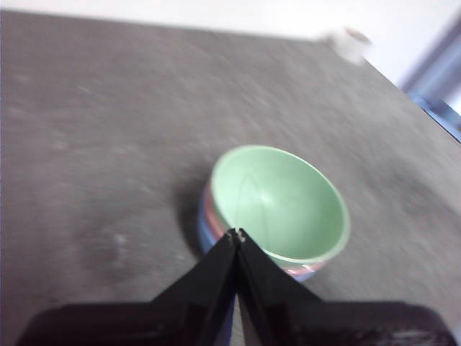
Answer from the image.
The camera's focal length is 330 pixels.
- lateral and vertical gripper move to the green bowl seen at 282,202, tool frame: Right by 6.0 centimetres; down by 11.2 centimetres
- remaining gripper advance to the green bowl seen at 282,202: 27.0 centimetres
